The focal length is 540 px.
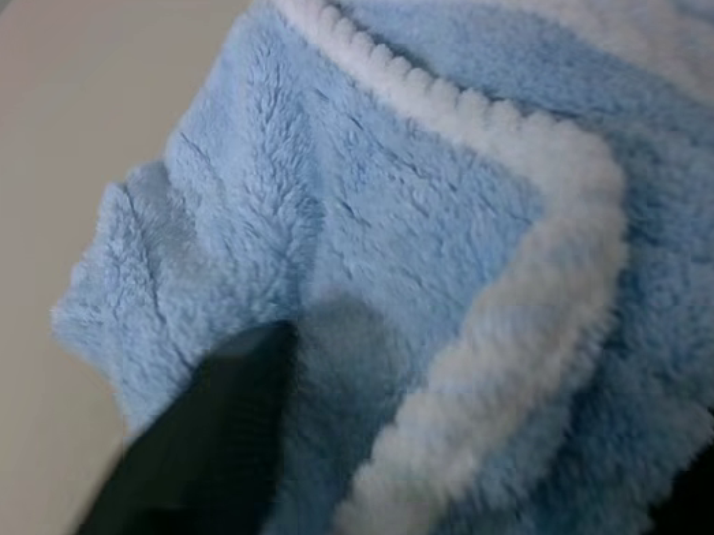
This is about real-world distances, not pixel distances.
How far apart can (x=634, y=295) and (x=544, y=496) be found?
2.6 cm

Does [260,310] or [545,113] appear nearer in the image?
[545,113]

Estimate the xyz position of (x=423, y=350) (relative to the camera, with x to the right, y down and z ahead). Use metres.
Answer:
(0.010, 0.012, 0.078)

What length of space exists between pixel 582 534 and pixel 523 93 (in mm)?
56

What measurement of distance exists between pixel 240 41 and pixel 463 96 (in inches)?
2.29

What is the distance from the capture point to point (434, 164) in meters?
0.077

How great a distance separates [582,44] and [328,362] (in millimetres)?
61

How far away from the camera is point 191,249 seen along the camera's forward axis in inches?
4.19

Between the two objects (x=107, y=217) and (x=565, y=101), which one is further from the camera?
(x=107, y=217)

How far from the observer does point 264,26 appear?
11.0 cm

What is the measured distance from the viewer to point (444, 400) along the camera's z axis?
0.060 m

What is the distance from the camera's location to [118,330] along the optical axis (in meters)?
0.103

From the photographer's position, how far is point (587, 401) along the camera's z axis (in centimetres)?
6.2

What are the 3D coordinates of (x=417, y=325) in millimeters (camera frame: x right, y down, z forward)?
(9, 9, 80)

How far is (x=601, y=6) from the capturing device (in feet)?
0.244

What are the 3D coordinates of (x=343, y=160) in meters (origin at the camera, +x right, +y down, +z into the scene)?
(-0.002, -0.018, 0.092)

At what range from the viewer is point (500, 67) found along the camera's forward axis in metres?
0.076

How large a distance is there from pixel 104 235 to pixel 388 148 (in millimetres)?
65

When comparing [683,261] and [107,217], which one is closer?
[683,261]

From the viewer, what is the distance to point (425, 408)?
0.198 ft
